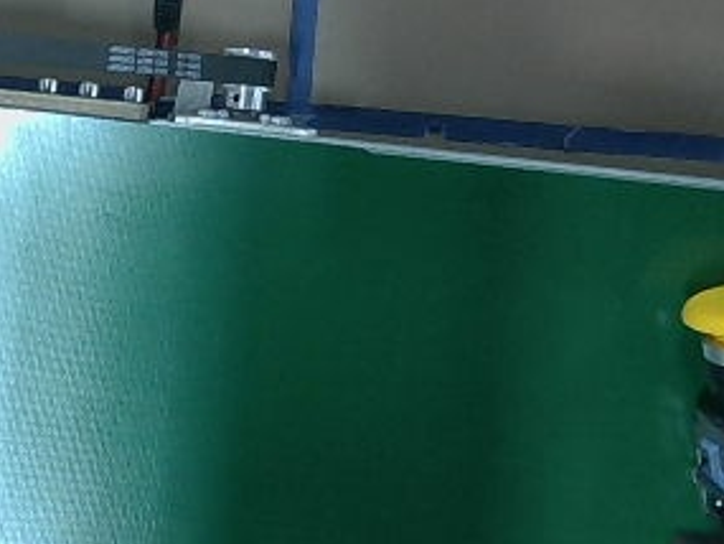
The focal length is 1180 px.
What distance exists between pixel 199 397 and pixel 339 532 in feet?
0.211

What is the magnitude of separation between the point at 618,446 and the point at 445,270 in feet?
0.266

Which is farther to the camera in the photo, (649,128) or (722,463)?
(649,128)

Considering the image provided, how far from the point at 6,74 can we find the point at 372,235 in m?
0.134

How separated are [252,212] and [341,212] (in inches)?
1.14

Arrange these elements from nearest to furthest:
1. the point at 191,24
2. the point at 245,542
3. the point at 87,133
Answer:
the point at 87,133
the point at 245,542
the point at 191,24

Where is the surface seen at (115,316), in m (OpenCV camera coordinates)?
(-0.081, 0.015, 0.385)

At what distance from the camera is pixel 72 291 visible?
1.252 ft

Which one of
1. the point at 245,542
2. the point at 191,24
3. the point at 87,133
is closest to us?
the point at 87,133

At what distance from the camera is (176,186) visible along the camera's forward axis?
0.379 m

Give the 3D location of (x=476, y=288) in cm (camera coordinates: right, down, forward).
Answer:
(3.7, 0.5, 39.5)

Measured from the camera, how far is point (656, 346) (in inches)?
15.93

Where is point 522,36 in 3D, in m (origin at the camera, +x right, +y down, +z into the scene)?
(0.061, -0.090, 0.454)

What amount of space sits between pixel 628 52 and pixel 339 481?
0.645 feet

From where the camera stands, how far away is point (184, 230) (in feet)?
1.254

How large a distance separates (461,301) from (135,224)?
0.109 meters

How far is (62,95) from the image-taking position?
37.2 centimetres

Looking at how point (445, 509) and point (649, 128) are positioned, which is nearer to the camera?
point (445, 509)

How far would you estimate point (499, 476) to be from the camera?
40.6 cm

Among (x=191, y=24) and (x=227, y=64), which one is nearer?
(x=227, y=64)

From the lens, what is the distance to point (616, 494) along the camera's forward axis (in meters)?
0.411

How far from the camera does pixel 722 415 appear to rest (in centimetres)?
39.9

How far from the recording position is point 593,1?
455mm
